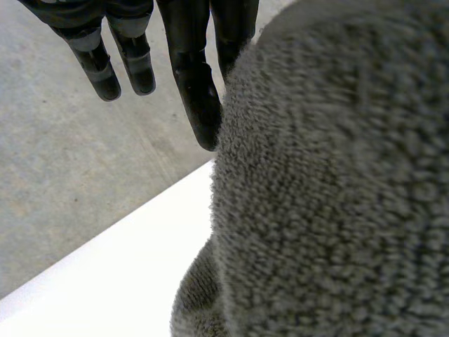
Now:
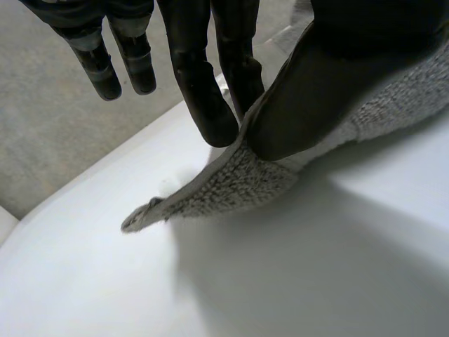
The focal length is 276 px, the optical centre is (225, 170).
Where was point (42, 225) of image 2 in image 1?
out of view
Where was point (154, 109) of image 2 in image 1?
[102, 222]
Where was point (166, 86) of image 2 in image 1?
[115, 202]
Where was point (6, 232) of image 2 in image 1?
out of view
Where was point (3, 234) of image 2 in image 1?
out of view
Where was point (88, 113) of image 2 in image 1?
[37, 228]
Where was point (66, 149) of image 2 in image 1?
[10, 262]
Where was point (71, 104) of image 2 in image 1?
[21, 221]
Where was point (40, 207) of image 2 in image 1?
out of view
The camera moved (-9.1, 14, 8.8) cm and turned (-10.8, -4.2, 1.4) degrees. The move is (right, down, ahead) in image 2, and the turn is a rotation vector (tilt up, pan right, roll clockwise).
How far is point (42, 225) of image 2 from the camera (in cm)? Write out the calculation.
Match in image 1: out of view, so can't triangulate
Depth ≈ 42.9 cm
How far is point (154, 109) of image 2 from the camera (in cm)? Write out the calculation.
Match in image 1: (102, 222)
Lens distortion: small
Corrected for the turn = (102, 222) rotated by (10.8, 4.2, -1.4) degrees = (128, 171)
Shift in y = 171 − 109 = 62 px
Pixels from centre = 171 − 170 = 1 px
Depth = (focal length × move down − pixels from centre × move ahead) / shift = (276 × 14 − 1 × 8.8) / 62 = (3864 − 8.8) / 62 = 3855.2 / 62 = 62.2 cm
